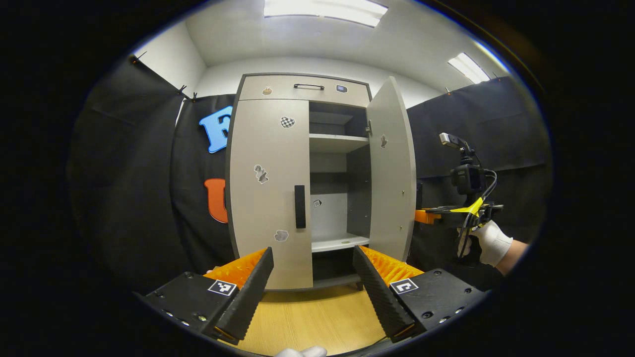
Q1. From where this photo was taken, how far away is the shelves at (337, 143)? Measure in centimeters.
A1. 58.9

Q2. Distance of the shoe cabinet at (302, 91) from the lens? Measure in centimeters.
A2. 48.7

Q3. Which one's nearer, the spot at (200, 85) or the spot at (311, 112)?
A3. spot at (311, 112)

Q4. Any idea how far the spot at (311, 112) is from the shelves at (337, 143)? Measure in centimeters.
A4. 18.8

